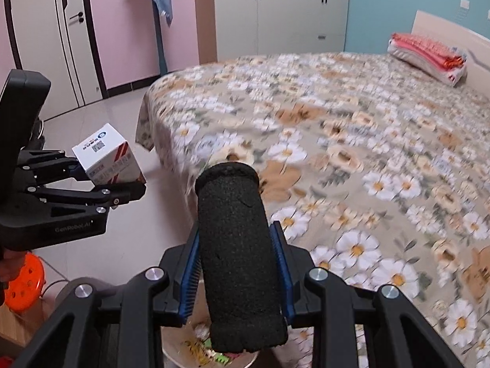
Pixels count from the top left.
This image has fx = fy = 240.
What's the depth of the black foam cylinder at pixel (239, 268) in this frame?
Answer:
3.5 in.
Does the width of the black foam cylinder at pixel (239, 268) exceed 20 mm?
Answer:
Yes.
